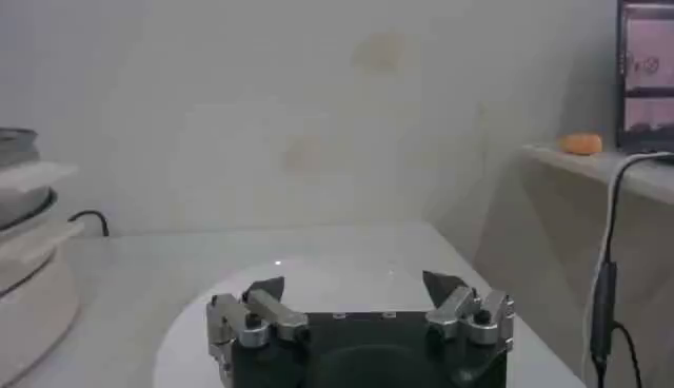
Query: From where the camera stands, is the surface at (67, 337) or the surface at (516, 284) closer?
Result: The surface at (67, 337)
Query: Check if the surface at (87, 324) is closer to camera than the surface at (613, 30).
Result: Yes
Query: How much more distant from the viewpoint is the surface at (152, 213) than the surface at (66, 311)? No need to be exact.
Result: 10 inches
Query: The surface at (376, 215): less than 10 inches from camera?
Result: No
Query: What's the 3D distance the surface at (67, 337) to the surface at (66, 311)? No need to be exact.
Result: 1 inch
